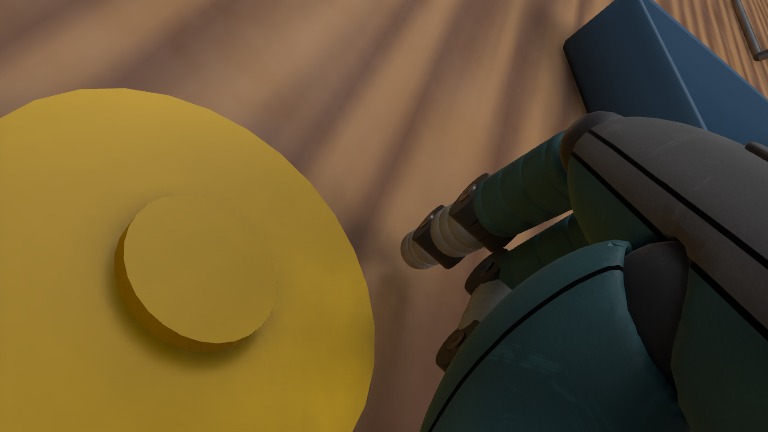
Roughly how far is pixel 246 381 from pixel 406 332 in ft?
0.246

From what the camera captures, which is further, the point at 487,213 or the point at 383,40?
the point at 383,40

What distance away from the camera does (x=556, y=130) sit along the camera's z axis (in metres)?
0.320

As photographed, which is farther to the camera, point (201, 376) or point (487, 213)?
point (487, 213)

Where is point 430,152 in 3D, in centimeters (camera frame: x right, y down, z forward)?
(1.6, -2.2, 23.6)

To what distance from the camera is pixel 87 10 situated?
166 mm

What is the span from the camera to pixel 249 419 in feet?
0.359

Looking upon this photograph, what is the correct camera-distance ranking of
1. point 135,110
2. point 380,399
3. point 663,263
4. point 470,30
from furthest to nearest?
point 470,30
point 380,399
point 135,110
point 663,263

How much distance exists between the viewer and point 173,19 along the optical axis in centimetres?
18.5

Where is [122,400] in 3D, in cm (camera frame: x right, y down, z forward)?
(-3.8, 2.7, 9.8)

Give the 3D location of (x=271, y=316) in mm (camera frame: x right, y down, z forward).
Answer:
(-21, 18, 123)

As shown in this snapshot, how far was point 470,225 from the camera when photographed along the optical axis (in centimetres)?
15.2

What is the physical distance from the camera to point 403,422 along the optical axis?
6.48 inches

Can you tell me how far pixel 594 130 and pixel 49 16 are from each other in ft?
0.416

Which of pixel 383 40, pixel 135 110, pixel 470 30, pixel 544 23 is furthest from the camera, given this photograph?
pixel 544 23

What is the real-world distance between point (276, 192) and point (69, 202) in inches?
1.68

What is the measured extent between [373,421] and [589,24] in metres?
0.287

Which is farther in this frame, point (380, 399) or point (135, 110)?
point (380, 399)

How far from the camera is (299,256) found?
5.32 inches

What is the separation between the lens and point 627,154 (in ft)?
0.312

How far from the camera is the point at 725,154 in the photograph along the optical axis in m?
0.085

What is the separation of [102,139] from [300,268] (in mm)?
44
